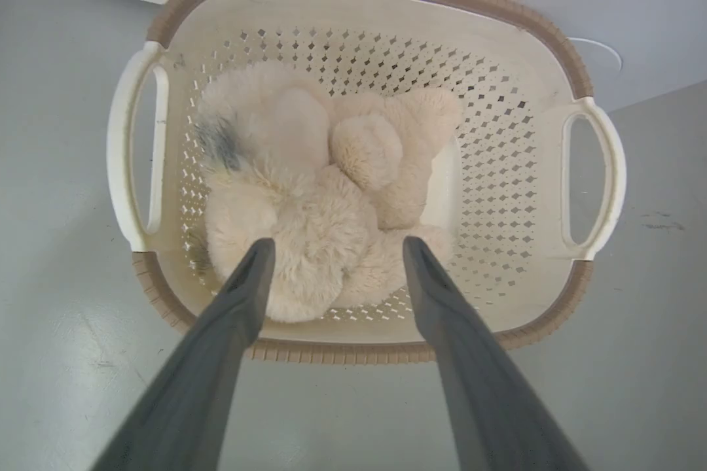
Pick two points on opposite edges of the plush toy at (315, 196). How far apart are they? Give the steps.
Physical size ≈ 14.9 cm
Opposite edges: (281, 64), (344, 306)
Size in pixels = √((344 − 281)² + (306 − 64)²) = 250 px
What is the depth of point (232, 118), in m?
0.136
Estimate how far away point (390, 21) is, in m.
0.228
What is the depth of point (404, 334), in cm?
21.1
